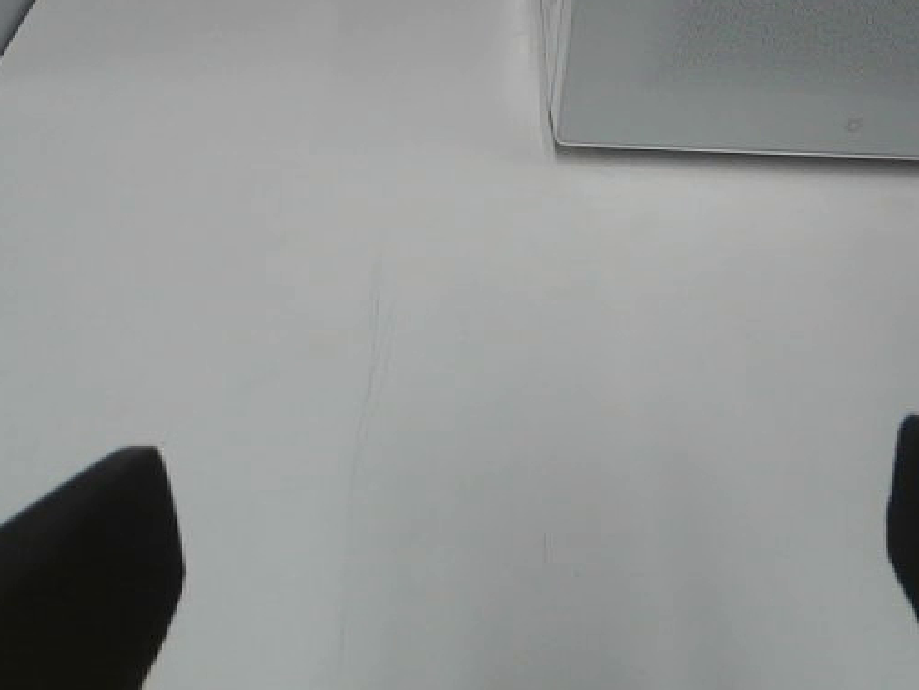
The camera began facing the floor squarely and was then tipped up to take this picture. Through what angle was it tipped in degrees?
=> 37 deg
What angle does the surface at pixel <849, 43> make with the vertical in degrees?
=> 0 deg
